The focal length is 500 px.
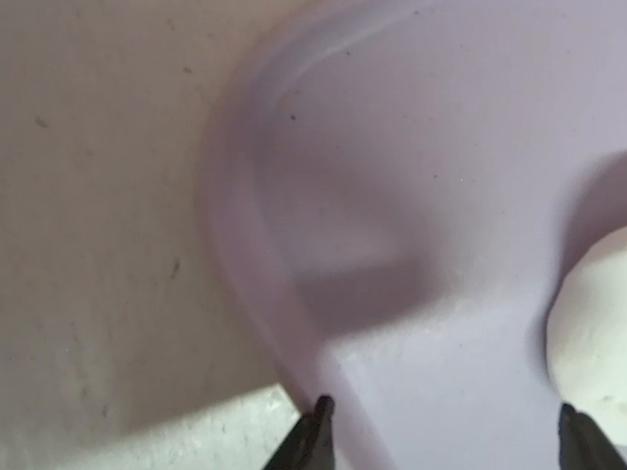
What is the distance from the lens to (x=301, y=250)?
107mm

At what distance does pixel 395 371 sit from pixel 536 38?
0.259 feet

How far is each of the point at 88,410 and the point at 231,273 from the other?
3.4cm

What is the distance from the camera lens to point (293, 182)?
0.333 ft

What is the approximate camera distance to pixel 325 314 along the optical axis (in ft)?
0.372

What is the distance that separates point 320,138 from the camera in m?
0.099

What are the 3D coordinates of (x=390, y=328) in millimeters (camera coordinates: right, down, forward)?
(19, 20, 117)

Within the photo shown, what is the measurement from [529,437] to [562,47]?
100mm

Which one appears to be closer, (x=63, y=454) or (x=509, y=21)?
(x=509, y=21)

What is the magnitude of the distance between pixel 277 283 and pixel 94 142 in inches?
1.59

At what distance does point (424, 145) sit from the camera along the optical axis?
10.2 cm

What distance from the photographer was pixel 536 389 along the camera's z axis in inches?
5.18

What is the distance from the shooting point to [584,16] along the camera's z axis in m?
0.095

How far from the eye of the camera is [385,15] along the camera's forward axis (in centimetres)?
9.1

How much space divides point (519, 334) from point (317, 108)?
0.247ft

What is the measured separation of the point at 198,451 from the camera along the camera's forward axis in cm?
11.9

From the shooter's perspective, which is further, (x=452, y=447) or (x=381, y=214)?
(x=452, y=447)

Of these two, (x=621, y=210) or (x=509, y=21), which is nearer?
(x=509, y=21)

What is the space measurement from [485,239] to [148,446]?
8.0cm

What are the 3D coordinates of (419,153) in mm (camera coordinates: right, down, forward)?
(23, -16, 103)

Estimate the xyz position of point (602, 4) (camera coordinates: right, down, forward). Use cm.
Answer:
(6.3, -4.8, 9.4)
